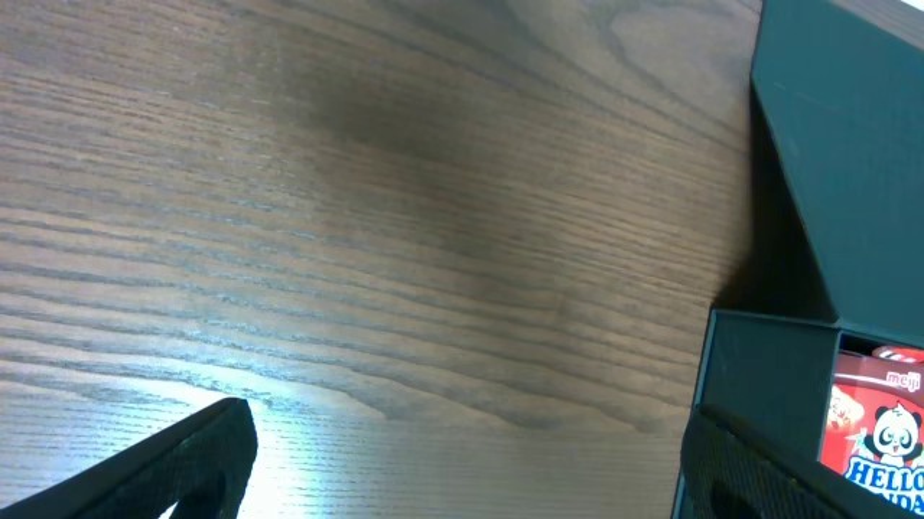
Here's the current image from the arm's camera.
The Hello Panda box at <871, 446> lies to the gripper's right.
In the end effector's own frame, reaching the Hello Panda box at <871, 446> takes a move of 0.209 m right, 0.120 m down and 0.102 m forward.
